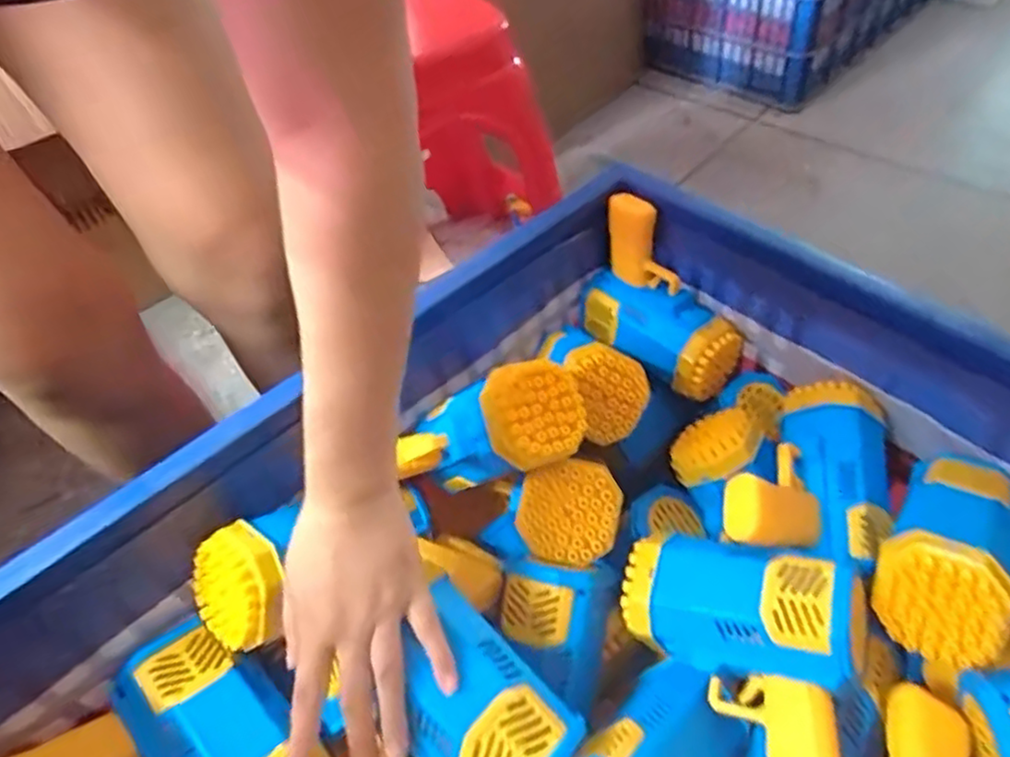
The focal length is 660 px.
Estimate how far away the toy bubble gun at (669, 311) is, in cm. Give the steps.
Edges: (607, 201), (729, 379)
True size ≈ 20.5 cm
Apparent size = √((729 - 607)² + (379 - 201)²) = 216 px
Distance from the camera = focal length · true size / apparent size = 660 · 20.5 / 216 = 62.6 cm
